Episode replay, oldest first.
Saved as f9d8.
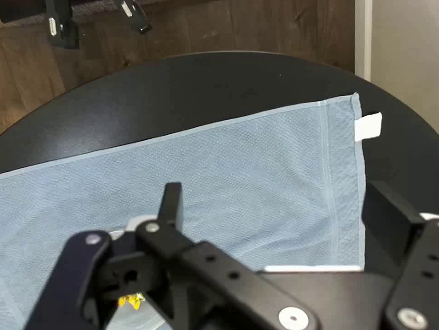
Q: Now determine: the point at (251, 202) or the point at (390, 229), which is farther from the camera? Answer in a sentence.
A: I think the point at (251, 202).
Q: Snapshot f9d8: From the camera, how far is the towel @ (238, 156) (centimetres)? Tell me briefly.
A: Looks like 50.2 centimeters.
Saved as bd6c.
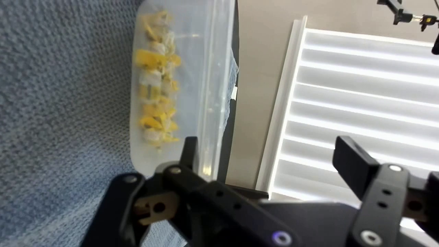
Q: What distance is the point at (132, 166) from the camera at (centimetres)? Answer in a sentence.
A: I'd say 24.3 centimeters.
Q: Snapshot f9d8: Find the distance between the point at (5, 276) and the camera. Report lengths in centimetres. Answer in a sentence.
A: It's 51.2 centimeters away.
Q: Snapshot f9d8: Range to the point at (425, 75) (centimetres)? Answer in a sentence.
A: It's about 94.5 centimeters away.
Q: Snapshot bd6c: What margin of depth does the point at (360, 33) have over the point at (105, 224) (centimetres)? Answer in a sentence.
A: That's about 88.5 centimeters.
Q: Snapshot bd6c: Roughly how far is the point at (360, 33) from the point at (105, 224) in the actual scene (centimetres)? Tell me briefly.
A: Close to 112.0 centimeters.
